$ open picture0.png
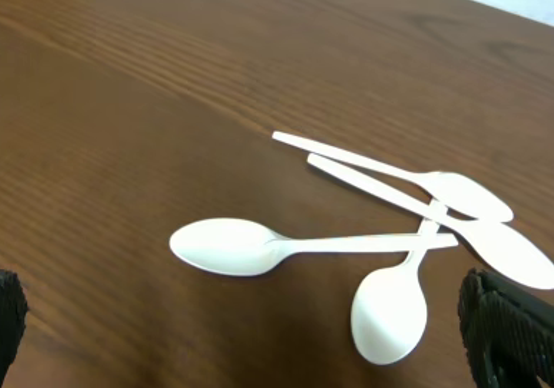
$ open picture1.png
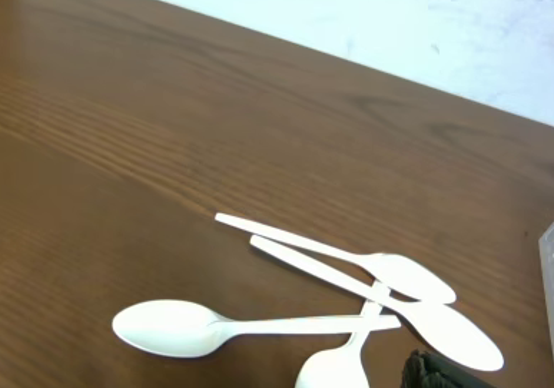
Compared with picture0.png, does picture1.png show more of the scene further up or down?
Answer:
Up
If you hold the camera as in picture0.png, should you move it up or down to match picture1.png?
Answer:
Up
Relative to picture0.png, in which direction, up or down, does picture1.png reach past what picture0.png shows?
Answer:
Up
